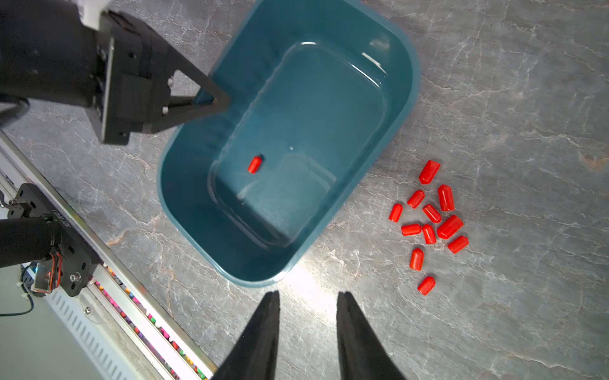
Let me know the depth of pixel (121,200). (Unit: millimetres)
314 millimetres.
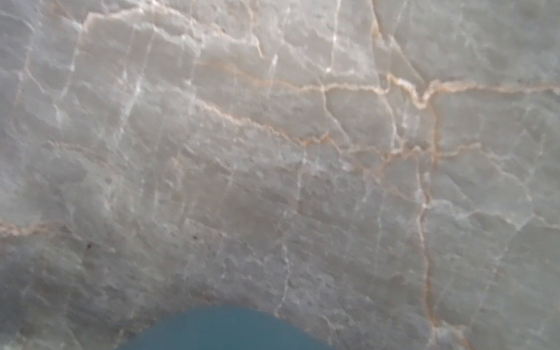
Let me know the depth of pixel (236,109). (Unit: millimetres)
110 millimetres.
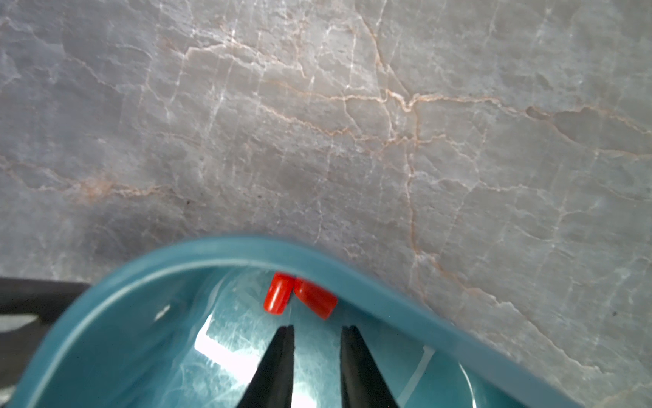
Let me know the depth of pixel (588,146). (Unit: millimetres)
124 millimetres.
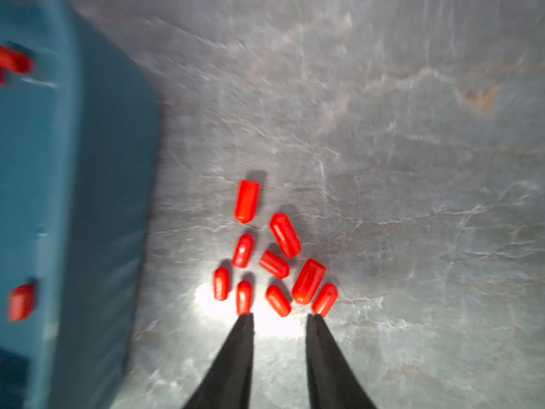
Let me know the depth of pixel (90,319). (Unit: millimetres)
101 millimetres.
